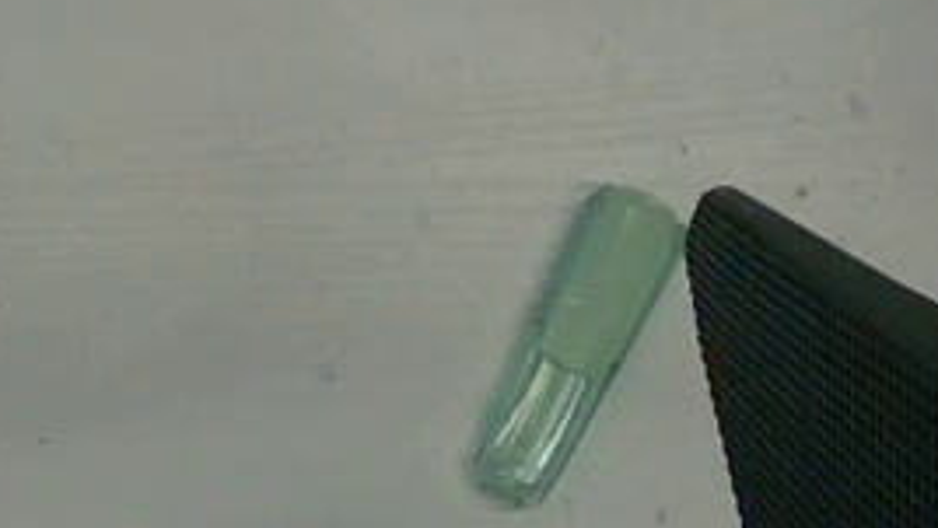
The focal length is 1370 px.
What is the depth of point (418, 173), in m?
0.36
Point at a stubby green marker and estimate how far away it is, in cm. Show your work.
Position in the image: (572, 344)
Opposite edges: (497, 499), (649, 195)
Apparent size = √((649 − 497)² + (499 − 195)²) = 340 px
Physical size ≈ 8.6 cm
Distance from the camera = focal length × physical size ÷ apparent size = 1370 × 8.6 ÷ 340 = 34.7 cm
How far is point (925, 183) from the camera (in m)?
0.36
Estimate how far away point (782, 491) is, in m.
0.12
